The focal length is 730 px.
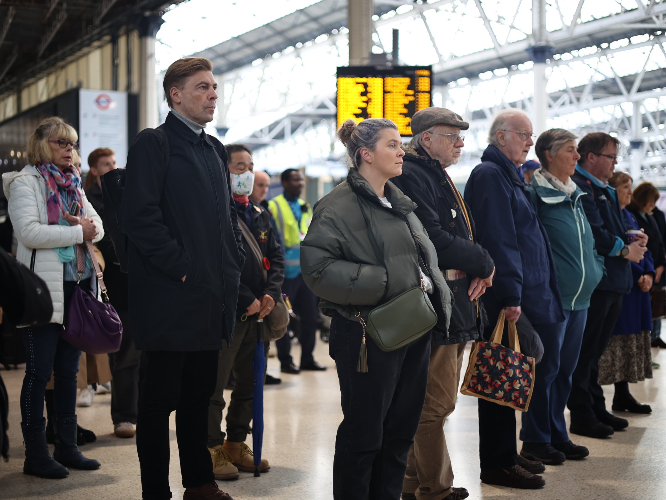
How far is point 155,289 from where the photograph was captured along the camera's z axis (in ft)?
9.09

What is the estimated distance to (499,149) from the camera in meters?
3.76

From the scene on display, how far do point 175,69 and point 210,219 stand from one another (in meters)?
0.63

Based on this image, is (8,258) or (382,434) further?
(382,434)

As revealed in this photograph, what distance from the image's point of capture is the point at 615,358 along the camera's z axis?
528 cm

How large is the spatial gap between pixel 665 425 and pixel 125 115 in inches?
454

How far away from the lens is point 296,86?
76.2ft

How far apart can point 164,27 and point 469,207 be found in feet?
53.2

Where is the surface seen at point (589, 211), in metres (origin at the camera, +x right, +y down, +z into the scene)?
(1.54, -0.23, 4.42)

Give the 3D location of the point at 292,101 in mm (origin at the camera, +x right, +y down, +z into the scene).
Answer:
(-1285, -4697, 23190)

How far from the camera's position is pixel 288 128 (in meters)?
29.0

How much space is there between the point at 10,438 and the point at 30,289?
2.74m

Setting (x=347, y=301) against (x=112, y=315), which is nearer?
(x=347, y=301)

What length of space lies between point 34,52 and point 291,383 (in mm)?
15108

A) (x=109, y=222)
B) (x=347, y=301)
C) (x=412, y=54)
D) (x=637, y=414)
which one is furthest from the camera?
(x=412, y=54)

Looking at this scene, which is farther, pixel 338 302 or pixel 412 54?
pixel 412 54

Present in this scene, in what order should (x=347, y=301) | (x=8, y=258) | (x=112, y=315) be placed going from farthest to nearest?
(x=112, y=315) > (x=347, y=301) > (x=8, y=258)

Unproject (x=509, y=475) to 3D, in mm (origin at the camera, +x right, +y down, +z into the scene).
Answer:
(845, 1082, 3529)

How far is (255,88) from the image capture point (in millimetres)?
23442

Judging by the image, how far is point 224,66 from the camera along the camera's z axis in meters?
22.5

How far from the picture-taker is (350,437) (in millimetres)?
2599

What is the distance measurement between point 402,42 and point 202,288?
17616 millimetres

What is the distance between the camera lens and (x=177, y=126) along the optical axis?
9.63 ft
